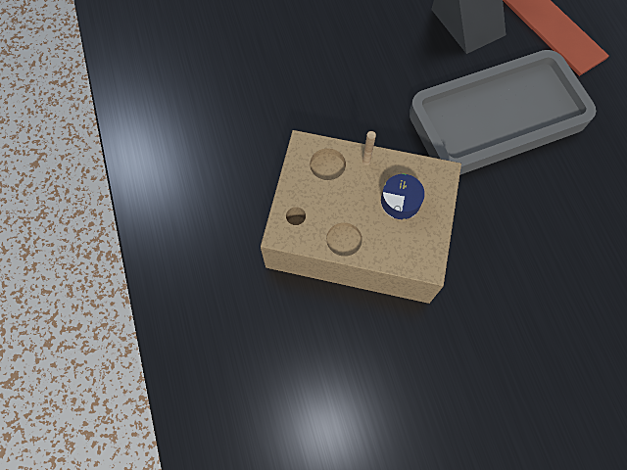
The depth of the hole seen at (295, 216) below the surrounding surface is 0.6 inches.
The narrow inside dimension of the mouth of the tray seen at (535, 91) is 2.2 inches.
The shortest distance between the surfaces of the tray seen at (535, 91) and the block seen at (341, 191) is 0.5 inches.
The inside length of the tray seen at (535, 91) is 4.6 inches.
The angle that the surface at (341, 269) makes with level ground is 90°.
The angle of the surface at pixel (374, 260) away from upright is 90°.
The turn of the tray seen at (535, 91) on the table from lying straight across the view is 21°.
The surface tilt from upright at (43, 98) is 90°.
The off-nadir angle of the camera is 21°.
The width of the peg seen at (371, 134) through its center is 0.2 inches.
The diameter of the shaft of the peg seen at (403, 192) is 1.0 inches.
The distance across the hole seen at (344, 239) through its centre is 0.9 inches.
